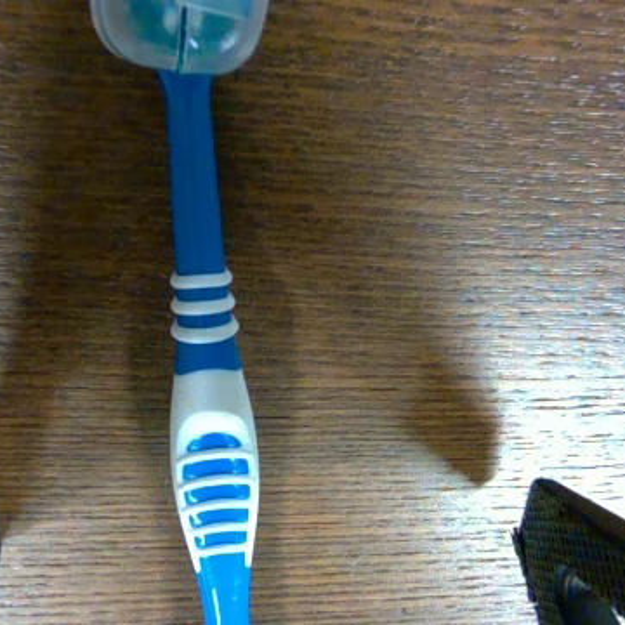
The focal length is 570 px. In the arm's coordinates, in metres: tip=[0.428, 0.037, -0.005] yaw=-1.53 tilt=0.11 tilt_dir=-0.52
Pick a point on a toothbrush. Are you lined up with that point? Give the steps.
Toothbrush: at (190, 37)
Spot straight below the gripper: (257, 513)
Error right in the picture ≈ -0.007 m
Error up in the picture ≈ 0.071 m
Picture right, in the arm's axes = (cos(yaw), sin(yaw)) = (cos(-1.53), sin(-1.53)) = (0.041, -0.999)
Picture up, in the arm's axes = (-sin(yaw), cos(yaw)) = (0.999, 0.041)
Move = error right × picture right + error up × picture up = -0.007 × (0.041, -0.999) + 0.071 × (0.999, 0.041) = (0.071, 0.010) m
Target = tip + move = (0.428, 0.037) + (0.071, 0.010) = (0.499, 0.047) m
Length of the move = √(0.071² + 0.010²) = 0.072 m
Lined up (within 0.02 m)? 0.072 ≥ 0.02, so no
